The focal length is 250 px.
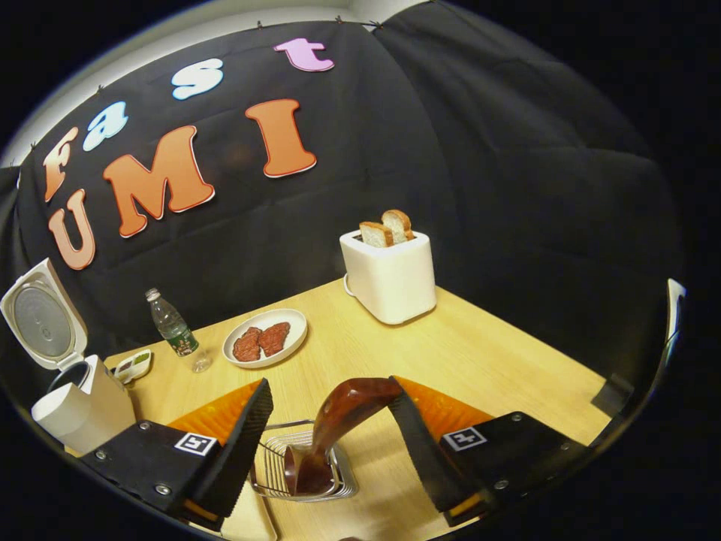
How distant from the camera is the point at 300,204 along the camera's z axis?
68.0 centimetres

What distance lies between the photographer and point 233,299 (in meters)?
0.690

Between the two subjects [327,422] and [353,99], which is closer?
[327,422]

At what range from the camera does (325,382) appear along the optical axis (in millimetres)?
335

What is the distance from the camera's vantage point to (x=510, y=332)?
1.092 ft

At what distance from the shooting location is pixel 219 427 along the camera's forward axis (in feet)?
0.227

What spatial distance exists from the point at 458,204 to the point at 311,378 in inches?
30.91

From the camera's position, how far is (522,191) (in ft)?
1.852

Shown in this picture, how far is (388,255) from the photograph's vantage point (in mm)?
377

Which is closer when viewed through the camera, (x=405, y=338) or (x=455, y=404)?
(x=455, y=404)

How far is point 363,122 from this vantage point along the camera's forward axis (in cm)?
66.1

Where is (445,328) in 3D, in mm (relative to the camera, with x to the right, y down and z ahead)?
(153, 114, 396)

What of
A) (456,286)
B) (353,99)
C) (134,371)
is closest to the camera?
(134,371)

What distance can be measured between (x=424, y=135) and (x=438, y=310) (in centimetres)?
71.7

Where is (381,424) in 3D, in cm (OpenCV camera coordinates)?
(3.5, 21.4, 24.2)

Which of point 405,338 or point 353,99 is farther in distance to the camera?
point 353,99

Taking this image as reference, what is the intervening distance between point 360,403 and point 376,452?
0.615 feet

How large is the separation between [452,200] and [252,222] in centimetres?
72.1

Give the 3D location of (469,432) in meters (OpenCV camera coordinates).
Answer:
(0.047, 0.070, 0.067)

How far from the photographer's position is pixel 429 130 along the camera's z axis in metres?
0.738

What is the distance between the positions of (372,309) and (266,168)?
538 mm

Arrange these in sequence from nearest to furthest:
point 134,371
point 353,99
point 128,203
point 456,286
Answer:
point 134,371 → point 128,203 → point 353,99 → point 456,286

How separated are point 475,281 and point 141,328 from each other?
1.287 m
